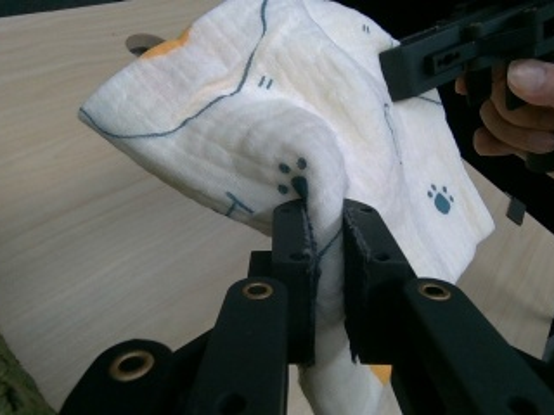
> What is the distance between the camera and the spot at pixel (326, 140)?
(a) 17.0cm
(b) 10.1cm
(b) 10.1cm
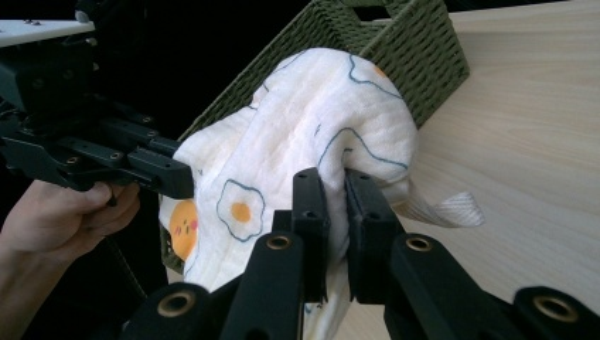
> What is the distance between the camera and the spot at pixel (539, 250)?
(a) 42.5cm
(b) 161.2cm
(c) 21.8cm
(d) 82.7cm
(c) 21.8cm
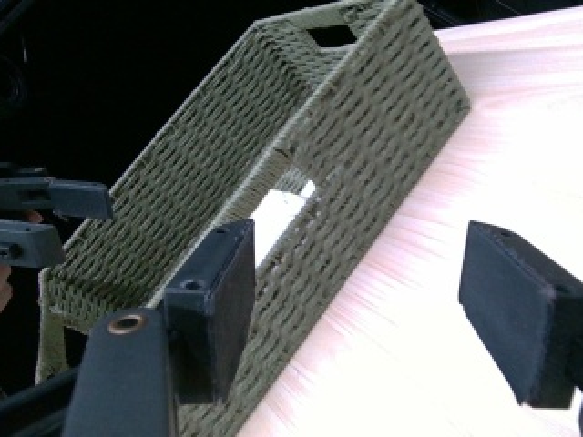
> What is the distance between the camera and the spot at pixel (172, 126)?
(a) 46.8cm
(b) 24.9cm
(a) 46.8cm
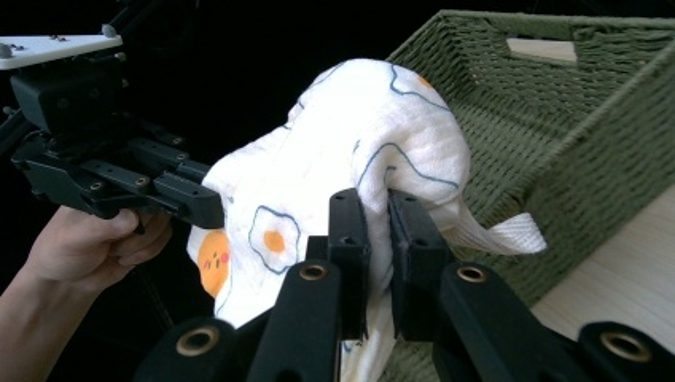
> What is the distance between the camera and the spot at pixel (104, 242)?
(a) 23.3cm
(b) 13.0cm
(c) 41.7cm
(a) 23.3cm
